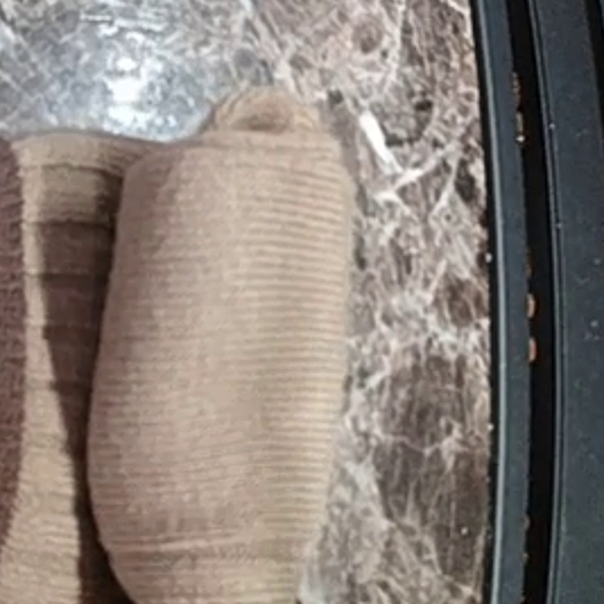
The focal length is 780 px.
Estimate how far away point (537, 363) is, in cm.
13.9
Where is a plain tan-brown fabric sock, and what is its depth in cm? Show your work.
Pixel: (225, 331)
Edge pixels: (94, 398), (334, 433)
Apparent span = sqrt((334 - 94)^2 + (433 - 398)^2) = 243 px
Physical span ≈ 2.8 cm
Depth = focal length * physical span / apparent span = 780 * 2.8 / 243 = 9.0 cm
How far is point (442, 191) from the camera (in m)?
0.133
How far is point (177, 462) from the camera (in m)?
0.078
